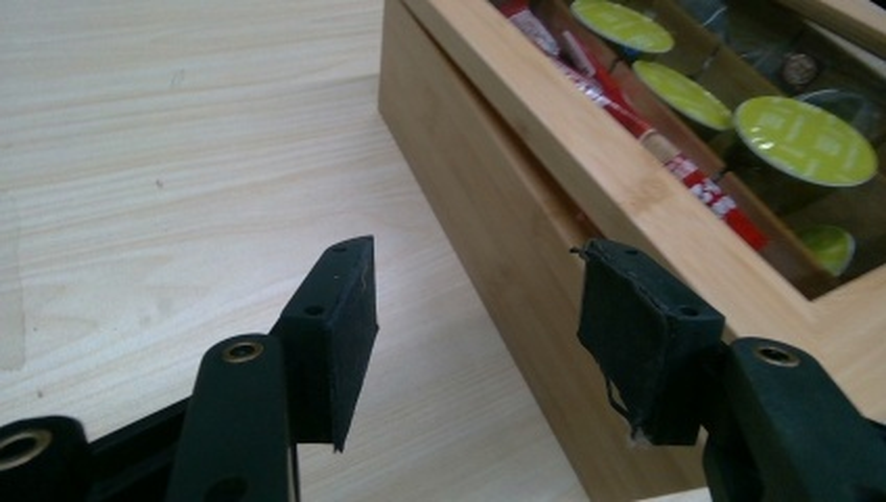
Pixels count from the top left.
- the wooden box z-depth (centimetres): 15.5
